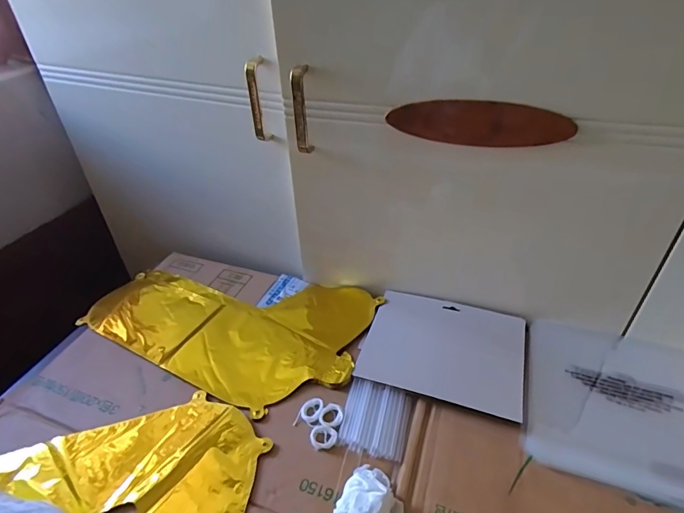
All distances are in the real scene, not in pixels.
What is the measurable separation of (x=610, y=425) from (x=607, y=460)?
4.3 centimetres

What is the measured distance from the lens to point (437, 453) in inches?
17.93

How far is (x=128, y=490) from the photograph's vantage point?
427 mm

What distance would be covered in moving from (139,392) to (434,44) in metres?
0.995

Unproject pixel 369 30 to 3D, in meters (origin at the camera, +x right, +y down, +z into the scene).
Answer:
(0.123, -1.012, 1.914)

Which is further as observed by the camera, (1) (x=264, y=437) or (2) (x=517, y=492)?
(1) (x=264, y=437)

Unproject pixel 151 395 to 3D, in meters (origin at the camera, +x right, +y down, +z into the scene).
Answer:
(-0.233, 0.170, 0.523)

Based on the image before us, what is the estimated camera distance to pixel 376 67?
6.522 feet

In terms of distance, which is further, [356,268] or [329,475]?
[356,268]

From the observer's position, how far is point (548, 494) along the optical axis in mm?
421

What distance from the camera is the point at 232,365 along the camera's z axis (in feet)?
1.800

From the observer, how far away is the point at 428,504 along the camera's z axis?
1.355 ft

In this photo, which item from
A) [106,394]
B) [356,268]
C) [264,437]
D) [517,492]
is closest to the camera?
[517,492]

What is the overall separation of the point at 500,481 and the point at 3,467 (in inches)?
20.58

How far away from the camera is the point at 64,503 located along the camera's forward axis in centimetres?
42.0

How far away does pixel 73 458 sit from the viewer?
453mm

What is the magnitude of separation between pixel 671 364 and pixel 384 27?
1808mm

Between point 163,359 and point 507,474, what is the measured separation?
429 mm

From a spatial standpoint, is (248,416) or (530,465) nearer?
(530,465)

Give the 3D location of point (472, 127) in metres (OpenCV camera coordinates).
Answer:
(0.143, -0.142, 0.468)

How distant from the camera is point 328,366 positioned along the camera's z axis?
0.540m

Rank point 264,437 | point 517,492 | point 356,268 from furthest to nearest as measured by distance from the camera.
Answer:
point 356,268, point 264,437, point 517,492

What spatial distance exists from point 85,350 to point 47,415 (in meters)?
0.101
